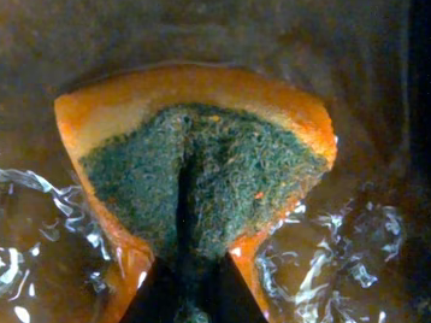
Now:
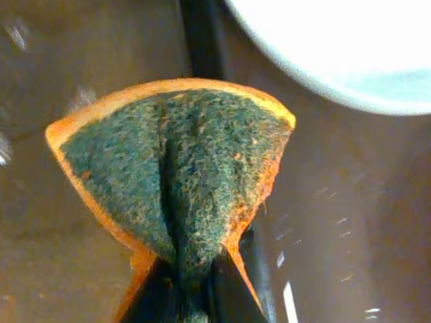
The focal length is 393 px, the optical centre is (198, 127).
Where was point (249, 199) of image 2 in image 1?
moved
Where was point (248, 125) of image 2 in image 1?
moved
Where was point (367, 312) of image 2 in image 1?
out of view
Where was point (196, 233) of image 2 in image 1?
moved
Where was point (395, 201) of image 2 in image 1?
out of view
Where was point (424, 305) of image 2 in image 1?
out of view
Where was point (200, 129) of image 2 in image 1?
moved
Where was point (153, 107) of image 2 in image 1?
moved
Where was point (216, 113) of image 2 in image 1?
moved
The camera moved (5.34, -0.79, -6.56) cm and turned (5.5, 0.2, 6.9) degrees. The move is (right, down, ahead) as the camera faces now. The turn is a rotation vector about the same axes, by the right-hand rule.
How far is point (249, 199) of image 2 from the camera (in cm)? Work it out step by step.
Match in image 1: it moved, so can't triangulate
Depth ≈ 8.6 cm
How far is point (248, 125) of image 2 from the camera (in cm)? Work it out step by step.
Match in image 1: it moved, so can't triangulate
Depth ≈ 8.8 cm
